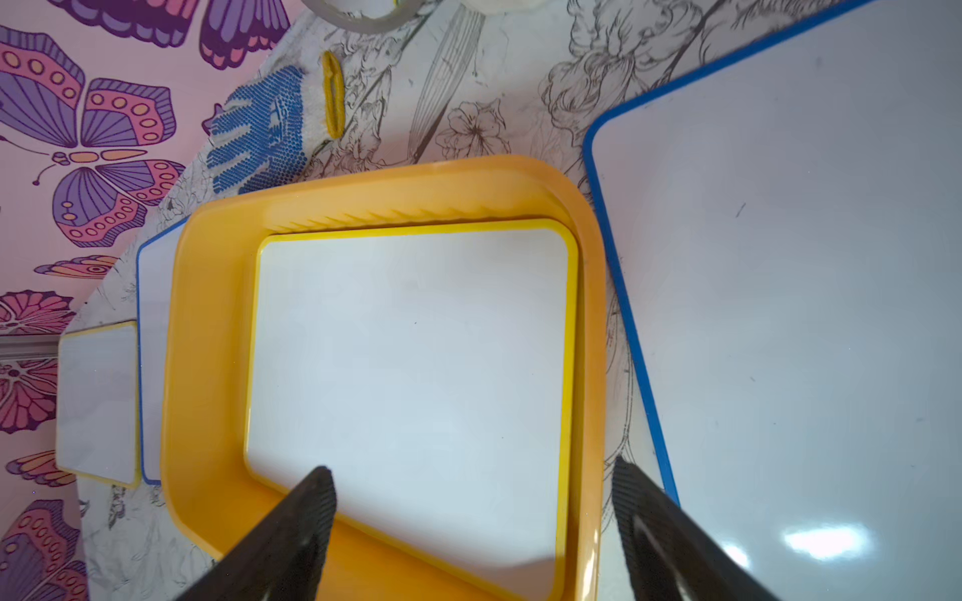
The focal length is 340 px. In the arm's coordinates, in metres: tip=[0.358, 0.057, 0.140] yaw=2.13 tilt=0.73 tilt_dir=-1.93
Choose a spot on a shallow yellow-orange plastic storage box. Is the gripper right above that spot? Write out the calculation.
Shallow yellow-orange plastic storage box: at (203, 363)
Spot straight below the gripper: (568, 408)
Offset right in the image ≈ -0.317 m
Offset up in the image ≈ 0.011 m
Image right, in the arm's axes = (cos(yaw), sin(yaw)) = (cos(2.13), sin(2.13)) = (-0.531, 0.848)
Image up, in the arm's axes = (-sin(yaw), cos(yaw)) = (-0.848, -0.531)
Move = offset right · image right + offset up · image up = -0.317 · (-0.531, 0.848) + 0.011 · (-0.848, -0.531) = (0.159, -0.275) m
New position = tip + move = (0.358, 0.057) + (0.159, -0.275) = (0.517, -0.218) m
Length of the move = √(0.159² + (-0.275)²) = 0.318 m
Lined up (within 0.02 m)? 0.318 ≥ 0.02, so no
